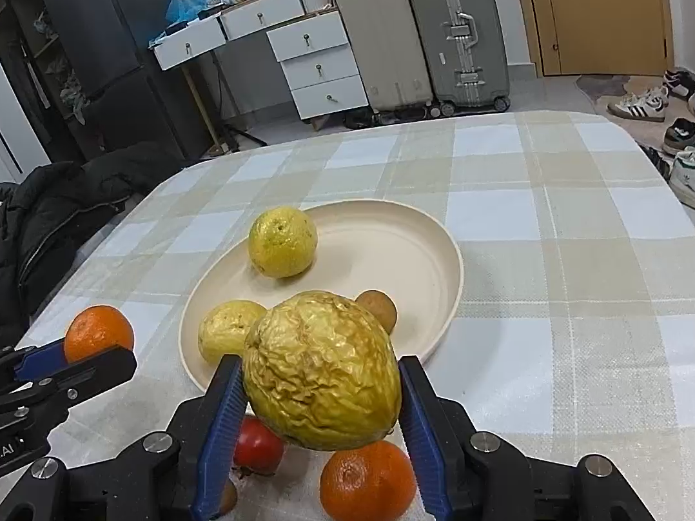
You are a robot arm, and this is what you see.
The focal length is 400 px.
one word, left or right: which side of the dark jacket at [62, 201] is the plate at [374, 245] on in the picture?
Right
To reach the dark jacket at [62, 201], does the wrinkled yellow fruit at [320, 367] need to go left or right, judging by the image?
Left
To get the dark jacket at [62, 201] over to the plate at [374, 245], would it have to move closer to the camera or farther from the camera?
Closer
Up or down in the image: which way must the plate at [374, 245] move to reach the tomato at [260, 449]?
Down
Which horizontal direction does the tomato at [260, 449] take toward the plate at [374, 245] in this image, right or left?
Right
Tell me whether the plate at [374, 245] has to head closer to the camera or farther from the camera to reach the wrinkled yellow fruit at [320, 367].
Closer
If the robot picked up the tomato at [260, 449] and set it down at the plate at [374, 245], would the object move farther from the camera or closer to the camera?
Farther
Is the wrinkled yellow fruit at [320, 367] narrower than a width of 100 millimeters?
Yes
